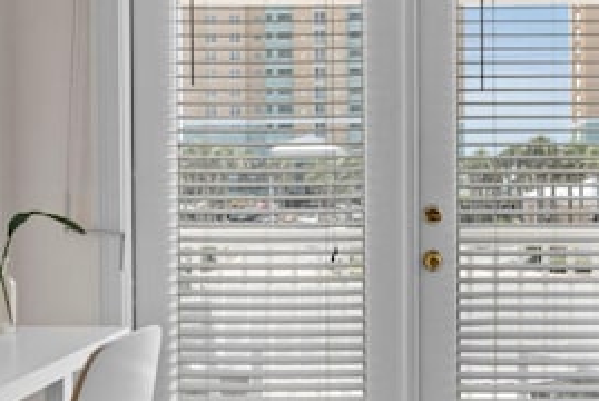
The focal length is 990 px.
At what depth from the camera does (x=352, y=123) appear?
318 cm

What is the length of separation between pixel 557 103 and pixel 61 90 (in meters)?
1.58

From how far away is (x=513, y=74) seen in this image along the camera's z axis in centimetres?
311

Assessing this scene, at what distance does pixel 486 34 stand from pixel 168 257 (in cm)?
126

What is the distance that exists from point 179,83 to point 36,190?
0.56 meters

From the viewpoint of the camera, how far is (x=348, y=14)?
3174mm

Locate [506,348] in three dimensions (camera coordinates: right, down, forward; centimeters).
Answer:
(66, 47, 313)

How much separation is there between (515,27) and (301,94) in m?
0.72

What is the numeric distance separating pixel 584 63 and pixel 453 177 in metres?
0.56

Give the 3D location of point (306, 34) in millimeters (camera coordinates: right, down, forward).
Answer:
(24, -534, 3181)

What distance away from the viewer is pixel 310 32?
318cm

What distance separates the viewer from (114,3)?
3.17 m

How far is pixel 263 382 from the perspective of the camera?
3.24 meters

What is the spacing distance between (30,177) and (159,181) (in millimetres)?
398

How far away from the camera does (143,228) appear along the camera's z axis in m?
3.29

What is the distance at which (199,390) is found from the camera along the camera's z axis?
327 cm

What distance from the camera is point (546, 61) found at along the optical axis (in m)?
3.10

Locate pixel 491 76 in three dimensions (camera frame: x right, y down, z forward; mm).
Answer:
(615, -397, 3120)
